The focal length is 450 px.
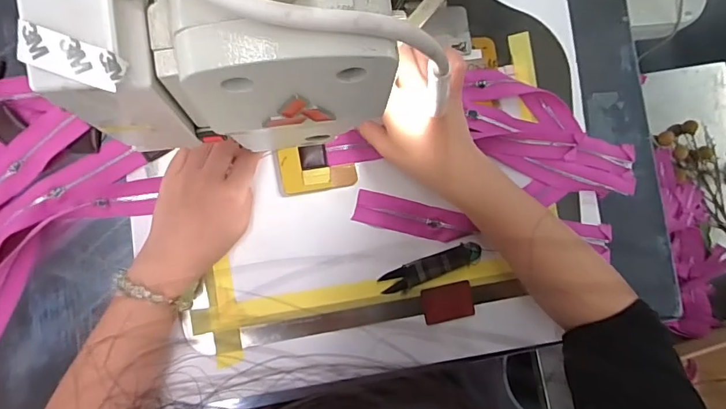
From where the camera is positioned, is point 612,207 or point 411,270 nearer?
point 411,270

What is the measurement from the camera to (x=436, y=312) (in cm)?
44.7

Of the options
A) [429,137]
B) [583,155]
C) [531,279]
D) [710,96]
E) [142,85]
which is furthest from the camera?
[710,96]

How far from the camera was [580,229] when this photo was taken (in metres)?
0.484

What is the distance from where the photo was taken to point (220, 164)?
1.224ft

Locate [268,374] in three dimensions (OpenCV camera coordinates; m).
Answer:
(-0.088, 0.158, 0.422)

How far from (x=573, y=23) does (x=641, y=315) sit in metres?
0.315

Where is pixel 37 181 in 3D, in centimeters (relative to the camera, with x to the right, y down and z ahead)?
(-28.7, -2.1, 40.0)

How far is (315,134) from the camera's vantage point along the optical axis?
33.2 centimetres

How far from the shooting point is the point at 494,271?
1.477ft

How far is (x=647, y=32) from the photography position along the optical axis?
0.698 metres

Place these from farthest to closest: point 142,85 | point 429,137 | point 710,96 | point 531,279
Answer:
point 710,96
point 531,279
point 429,137
point 142,85

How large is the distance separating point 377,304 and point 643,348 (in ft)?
0.735

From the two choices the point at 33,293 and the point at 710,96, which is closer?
the point at 33,293

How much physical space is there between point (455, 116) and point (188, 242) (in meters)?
0.241

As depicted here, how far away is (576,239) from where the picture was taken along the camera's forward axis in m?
0.396

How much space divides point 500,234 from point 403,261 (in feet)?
0.324

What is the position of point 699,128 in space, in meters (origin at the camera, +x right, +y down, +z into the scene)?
(0.591, -0.133, 0.798)

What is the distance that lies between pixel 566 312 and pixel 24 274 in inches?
18.92

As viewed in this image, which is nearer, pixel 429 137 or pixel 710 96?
pixel 429 137

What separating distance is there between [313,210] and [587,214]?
0.292 metres

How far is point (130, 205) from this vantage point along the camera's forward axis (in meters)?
0.415

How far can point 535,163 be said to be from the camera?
1.553 feet
